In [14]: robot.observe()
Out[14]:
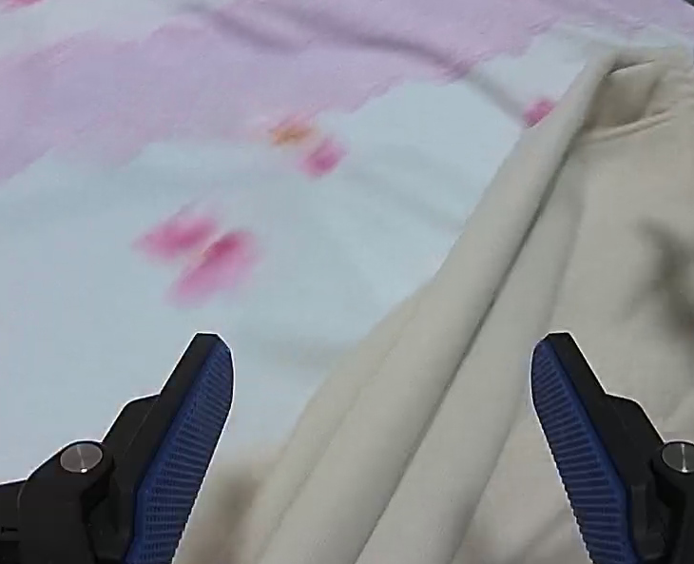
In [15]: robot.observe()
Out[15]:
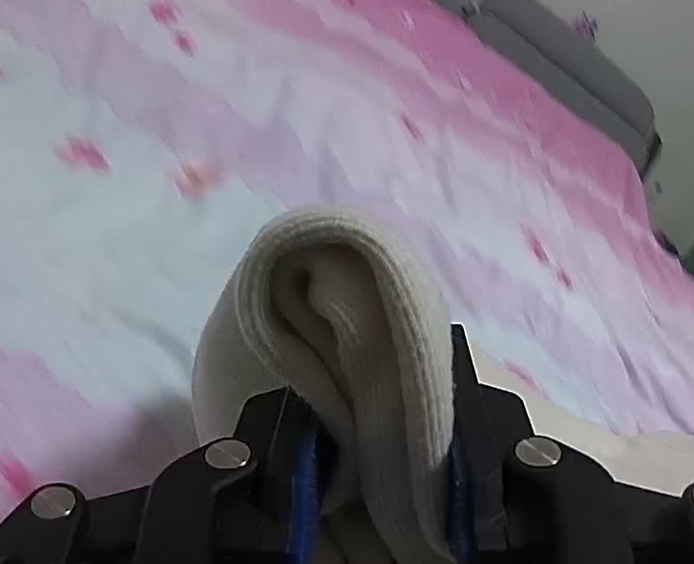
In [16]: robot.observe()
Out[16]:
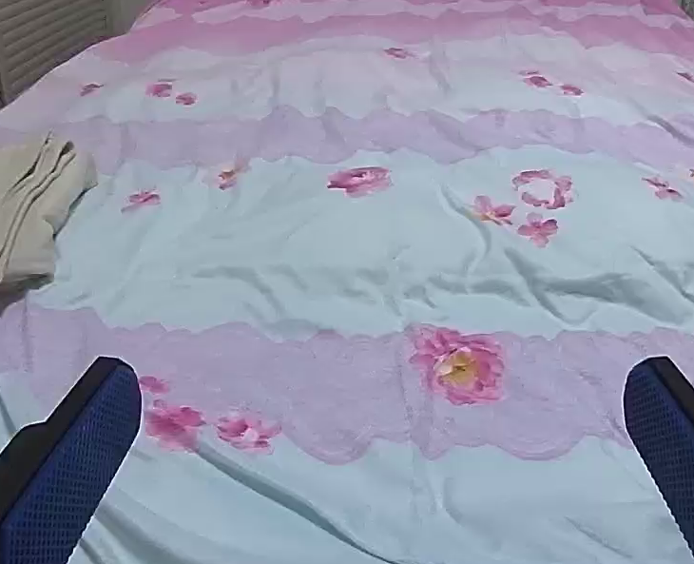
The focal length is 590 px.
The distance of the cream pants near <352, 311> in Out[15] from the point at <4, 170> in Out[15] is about 36.8 cm.
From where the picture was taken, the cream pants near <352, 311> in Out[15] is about 9.1 cm away.
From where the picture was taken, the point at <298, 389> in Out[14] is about 22.0 cm away.
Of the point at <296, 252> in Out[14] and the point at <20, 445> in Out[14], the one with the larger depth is the point at <296, 252> in Out[14].
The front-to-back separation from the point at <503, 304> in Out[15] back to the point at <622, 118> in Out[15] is 134.4 cm.
